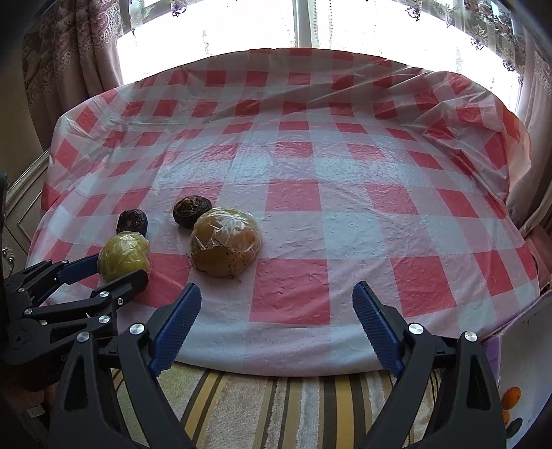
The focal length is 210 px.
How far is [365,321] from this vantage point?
0.304 feet

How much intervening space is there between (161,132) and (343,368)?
1.796 ft

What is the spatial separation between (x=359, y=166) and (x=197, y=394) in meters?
0.30

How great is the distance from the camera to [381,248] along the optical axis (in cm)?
17.2

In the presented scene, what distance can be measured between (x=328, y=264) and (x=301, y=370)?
3.33 inches

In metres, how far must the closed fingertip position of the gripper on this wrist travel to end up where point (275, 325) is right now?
0.03

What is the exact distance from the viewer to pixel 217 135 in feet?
1.21

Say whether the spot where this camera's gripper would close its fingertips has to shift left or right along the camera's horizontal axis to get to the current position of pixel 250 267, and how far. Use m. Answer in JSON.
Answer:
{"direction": "left", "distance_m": 0.023}

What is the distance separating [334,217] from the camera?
20.1 cm

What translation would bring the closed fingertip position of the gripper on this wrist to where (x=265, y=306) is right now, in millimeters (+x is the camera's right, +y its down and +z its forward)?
(-10, 19, 16)

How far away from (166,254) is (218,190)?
98 millimetres

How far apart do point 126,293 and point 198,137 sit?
13.87 inches

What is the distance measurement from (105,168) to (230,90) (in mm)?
364

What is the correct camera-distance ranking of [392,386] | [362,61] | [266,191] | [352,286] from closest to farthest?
[392,386], [352,286], [266,191], [362,61]

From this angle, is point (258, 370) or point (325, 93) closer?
point (258, 370)

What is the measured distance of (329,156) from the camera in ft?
0.93

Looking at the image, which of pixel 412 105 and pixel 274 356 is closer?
pixel 274 356

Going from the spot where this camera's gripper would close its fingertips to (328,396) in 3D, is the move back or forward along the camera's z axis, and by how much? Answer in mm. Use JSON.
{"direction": "back", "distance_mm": 32}

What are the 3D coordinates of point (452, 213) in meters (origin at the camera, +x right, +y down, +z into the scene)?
(0.213, -0.019, 0.194)

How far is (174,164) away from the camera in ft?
1.00

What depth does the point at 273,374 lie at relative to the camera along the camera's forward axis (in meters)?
0.11

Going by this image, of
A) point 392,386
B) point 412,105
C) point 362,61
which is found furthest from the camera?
point 362,61

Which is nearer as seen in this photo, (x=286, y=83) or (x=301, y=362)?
(x=301, y=362)

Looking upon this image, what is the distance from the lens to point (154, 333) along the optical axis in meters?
0.07

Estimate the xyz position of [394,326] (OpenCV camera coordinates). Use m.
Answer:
(0.047, 0.039, 0.070)

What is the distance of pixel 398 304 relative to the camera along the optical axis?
0.14 metres

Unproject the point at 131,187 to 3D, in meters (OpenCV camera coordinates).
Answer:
(-0.230, -0.066, 0.274)
